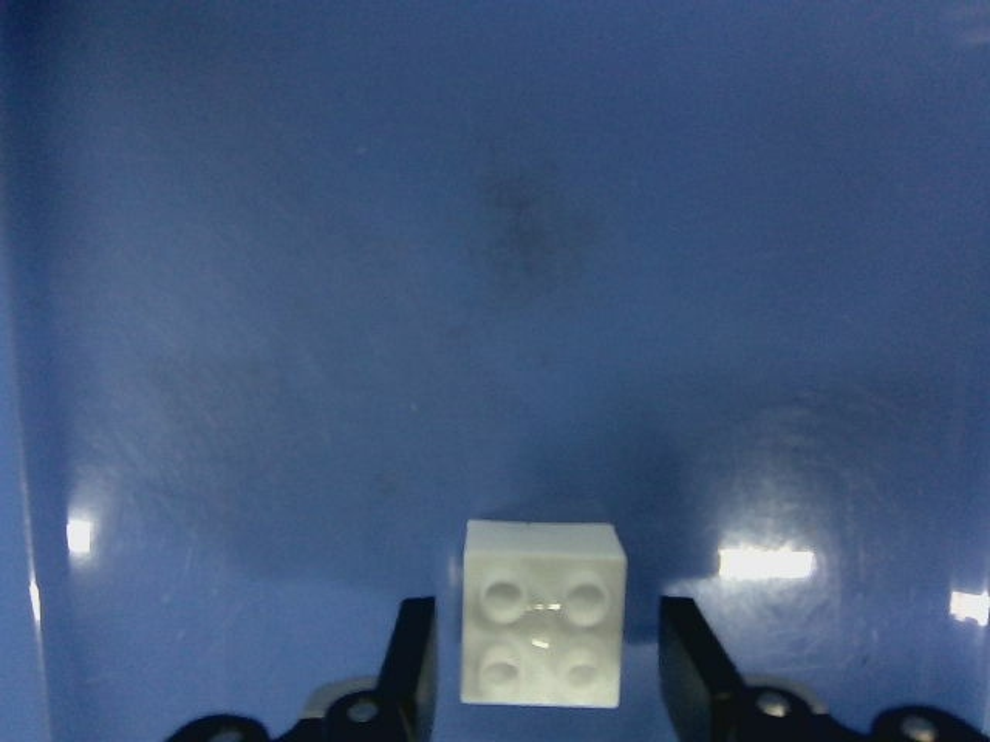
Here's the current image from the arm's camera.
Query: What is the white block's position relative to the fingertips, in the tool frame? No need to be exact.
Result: left by 0 cm, up by 2 cm, back by 2 cm
